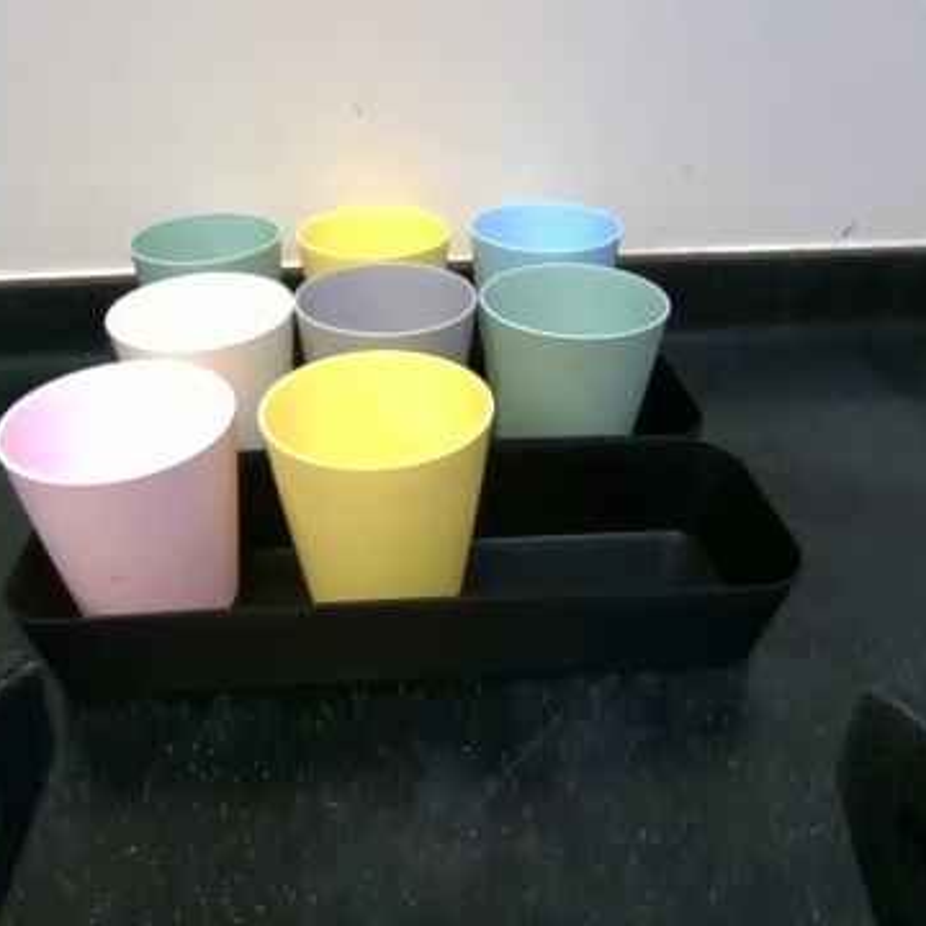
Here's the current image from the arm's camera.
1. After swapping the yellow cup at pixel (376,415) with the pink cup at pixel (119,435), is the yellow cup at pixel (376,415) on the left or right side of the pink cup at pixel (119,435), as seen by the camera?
left
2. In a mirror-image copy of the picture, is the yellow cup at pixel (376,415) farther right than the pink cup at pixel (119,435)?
no
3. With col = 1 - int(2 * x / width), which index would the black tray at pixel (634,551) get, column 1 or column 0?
column 0
